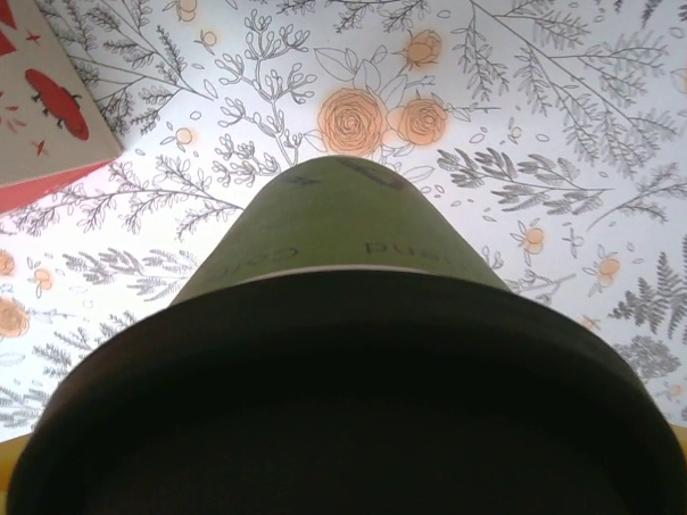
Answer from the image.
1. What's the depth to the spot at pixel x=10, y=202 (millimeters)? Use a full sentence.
Judging by eye, the spot at pixel x=10, y=202 is 198 mm from the camera.
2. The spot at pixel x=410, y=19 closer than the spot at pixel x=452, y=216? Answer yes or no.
yes
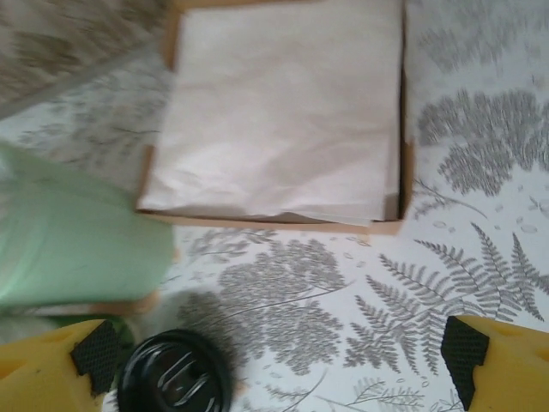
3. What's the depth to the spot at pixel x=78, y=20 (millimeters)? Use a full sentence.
Judging by eye, the spot at pixel x=78, y=20 is 362 mm from the camera.
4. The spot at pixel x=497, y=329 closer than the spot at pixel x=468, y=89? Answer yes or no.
yes
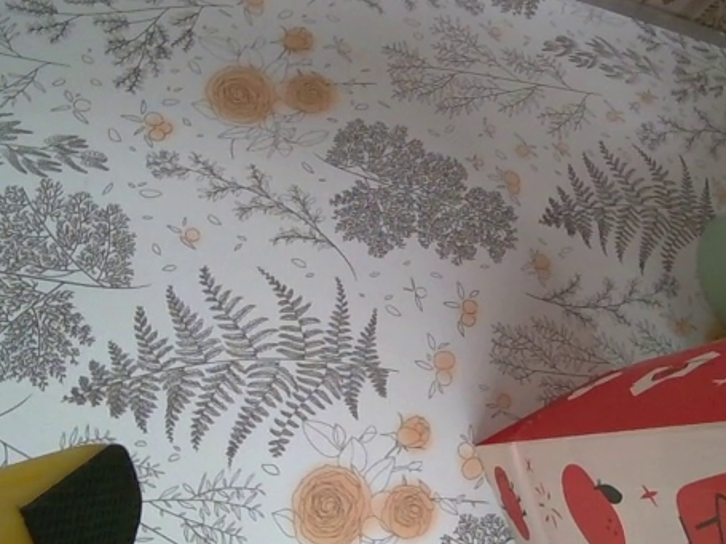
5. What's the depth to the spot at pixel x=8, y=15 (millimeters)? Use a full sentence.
Judging by eye, the spot at pixel x=8, y=15 is 357 mm from the camera.
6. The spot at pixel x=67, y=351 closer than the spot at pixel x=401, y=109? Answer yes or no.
yes
